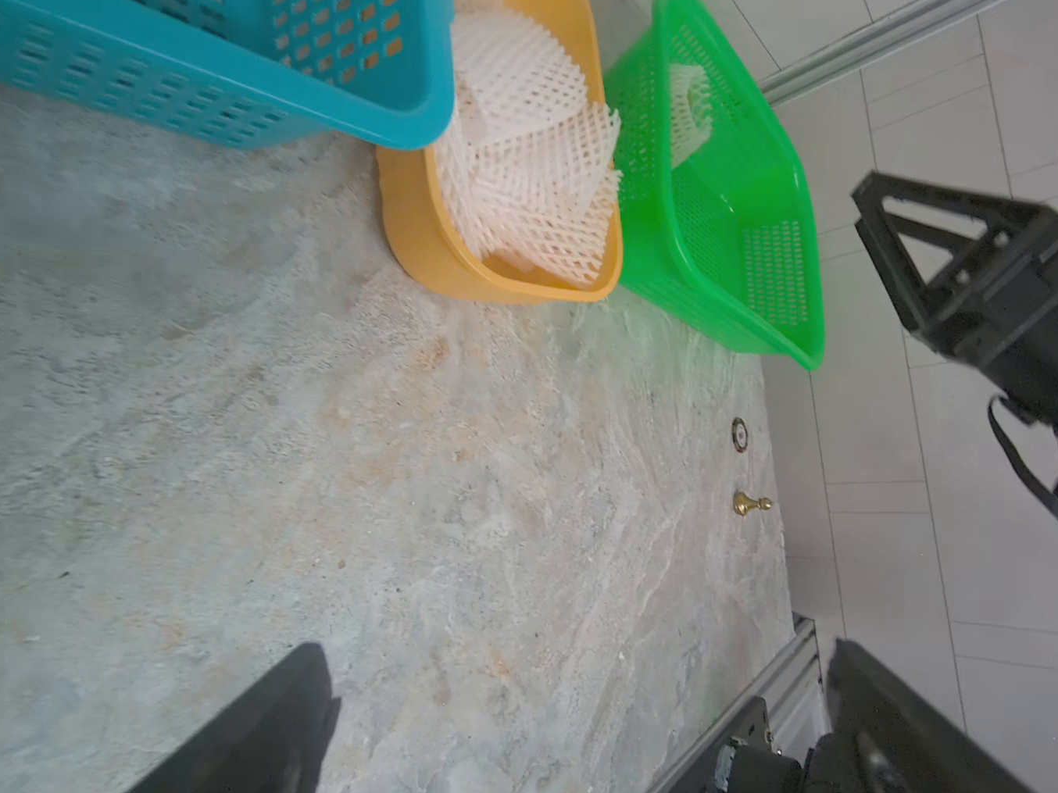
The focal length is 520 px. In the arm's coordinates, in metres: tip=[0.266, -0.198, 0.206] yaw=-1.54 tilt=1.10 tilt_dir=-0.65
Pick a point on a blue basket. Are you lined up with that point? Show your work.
Blue basket: pixel (231, 7)
Spot straight below the gripper: (215, 590)
Gap right in the image ≈ -0.040 m, ignoring height (the point only appears right of the landing spot because of the viewpoint)
Gap up in the image ≈ 0.242 m
Image right, in the arm's axes = (cos(yaw), sin(yaw)) = (cos(-1.54), sin(-1.54)) = (0.031, -1.000)
Image up, in the arm's axes = (-sin(yaw), cos(yaw)) = (1.000, 0.031)
Move = gap right * image right + gap up * image up = -0.040 * (0.031, -1.000) + 0.242 * (1.000, 0.031) = (0.241, 0.048) m
Goal = tip + move = (0.266, -0.198) + (0.241, 0.048) = (0.507, -0.150) m
Distance to move = sqrt(0.241^2 + 0.048^2) = 0.246 m
Lined up (within 0.02 m)? 0.246 >= 0.02, so no
